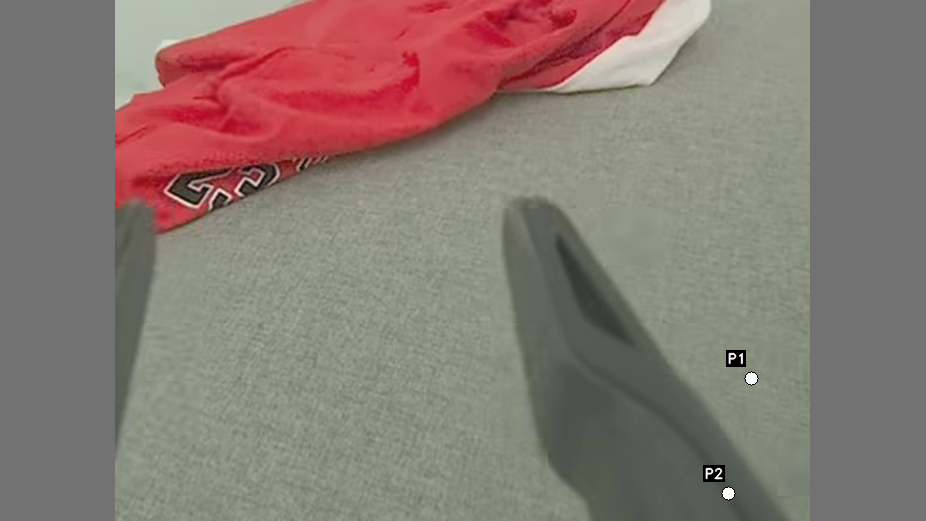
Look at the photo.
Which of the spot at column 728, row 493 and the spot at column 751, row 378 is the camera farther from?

The spot at column 751, row 378, I'd say.

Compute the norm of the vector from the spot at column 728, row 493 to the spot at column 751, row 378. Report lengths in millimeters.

I'd say 207 millimetres.

